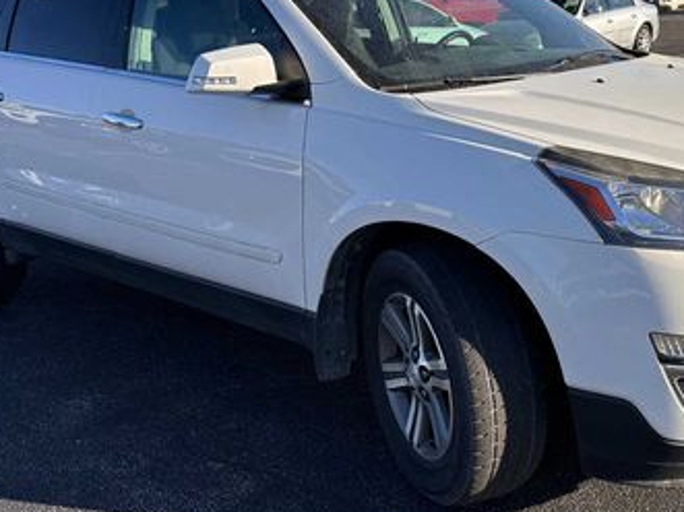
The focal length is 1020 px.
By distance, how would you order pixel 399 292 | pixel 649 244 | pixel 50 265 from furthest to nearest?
pixel 50 265 > pixel 399 292 > pixel 649 244

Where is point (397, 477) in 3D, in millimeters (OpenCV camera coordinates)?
(194, 761, 3538)

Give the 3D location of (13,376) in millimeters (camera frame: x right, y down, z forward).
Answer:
(-1455, 533, 4654)

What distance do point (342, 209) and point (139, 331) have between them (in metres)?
2.18

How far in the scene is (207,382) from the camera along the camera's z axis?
14.6ft

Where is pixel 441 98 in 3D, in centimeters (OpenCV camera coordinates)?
(32, -51, 323)

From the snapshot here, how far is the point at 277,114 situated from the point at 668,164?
1.36 metres

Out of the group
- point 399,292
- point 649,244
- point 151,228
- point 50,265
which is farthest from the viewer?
point 50,265

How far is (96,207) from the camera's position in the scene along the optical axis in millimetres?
4428

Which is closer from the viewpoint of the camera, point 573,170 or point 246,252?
point 573,170

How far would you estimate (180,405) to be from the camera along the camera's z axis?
13.9 ft

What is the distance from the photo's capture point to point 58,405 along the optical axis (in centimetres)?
431

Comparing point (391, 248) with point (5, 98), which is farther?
point (5, 98)

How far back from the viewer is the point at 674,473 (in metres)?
2.79

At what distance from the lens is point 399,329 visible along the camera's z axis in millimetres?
3312

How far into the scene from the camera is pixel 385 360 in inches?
135

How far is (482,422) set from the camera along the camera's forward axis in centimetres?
299

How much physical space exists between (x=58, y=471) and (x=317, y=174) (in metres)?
1.44

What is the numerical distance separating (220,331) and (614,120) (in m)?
2.57

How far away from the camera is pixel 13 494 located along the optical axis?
360 cm

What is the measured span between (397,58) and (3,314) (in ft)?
9.78

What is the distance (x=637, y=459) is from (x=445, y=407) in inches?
25.9
